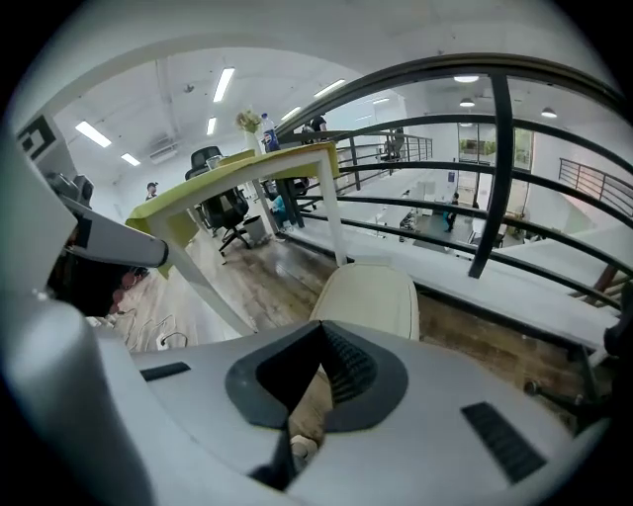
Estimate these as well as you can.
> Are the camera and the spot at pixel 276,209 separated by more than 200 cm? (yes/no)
No
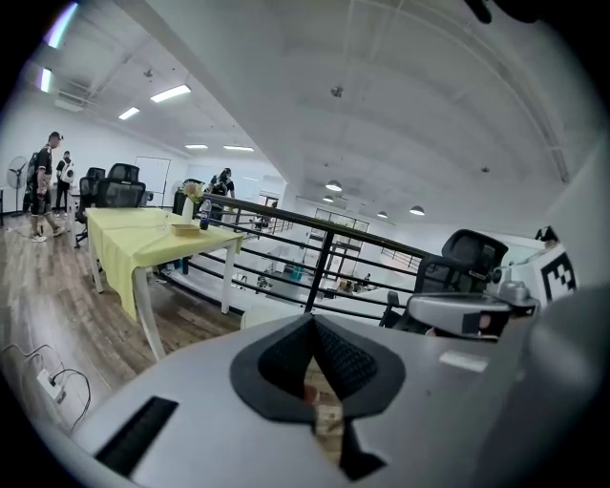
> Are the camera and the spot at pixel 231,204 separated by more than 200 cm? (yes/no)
No
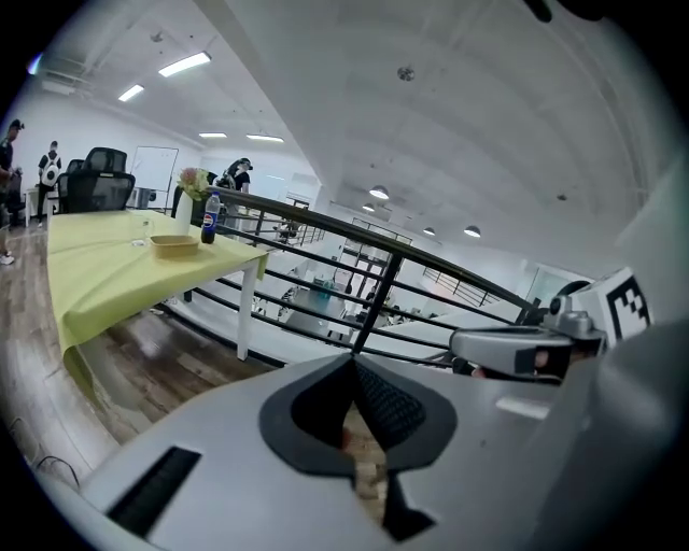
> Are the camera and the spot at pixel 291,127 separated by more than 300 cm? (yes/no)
No
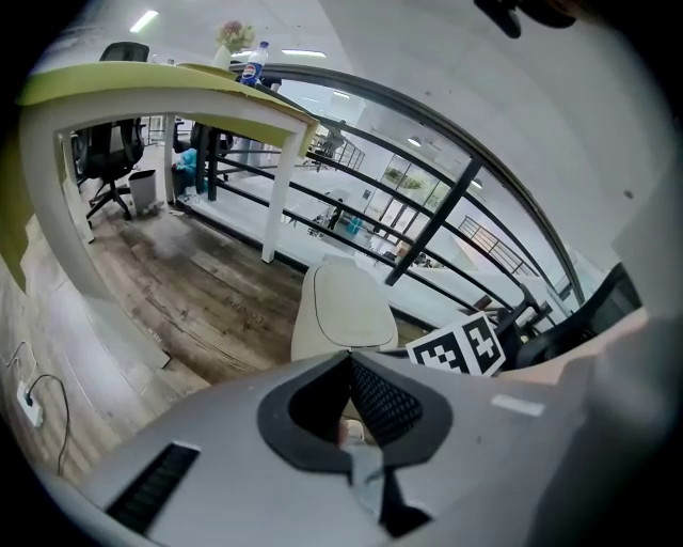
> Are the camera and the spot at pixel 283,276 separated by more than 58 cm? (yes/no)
Yes
